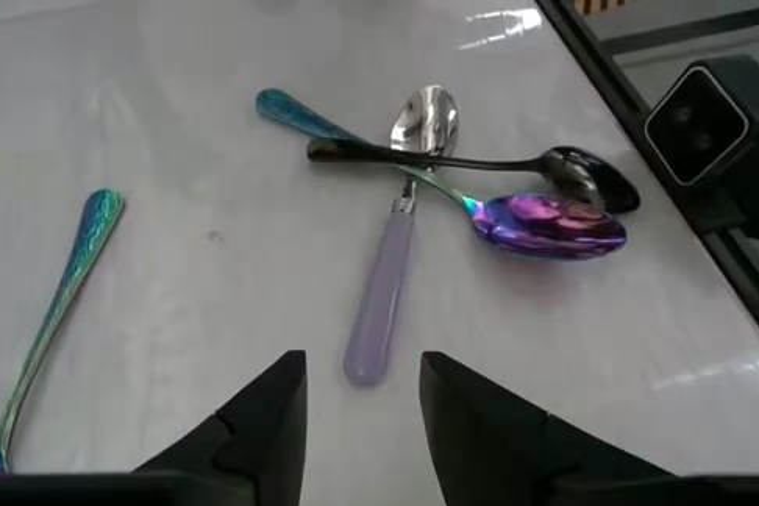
In image terms, to be aligned with the gripper, the purple spoon located at (547, 224) must travel to the left.
direction to move the purple spoon located at (547, 224) to reach the lilac-handled silver spoon located at (386, 289), left or right: left
Vertical direction in the photo, the black spoon located at (477, 160) to the lilac-handled silver spoon located at (386, 289): down.
From the camera's view, the hand is located, with respect to the black spoon located at (477, 160), on the left.
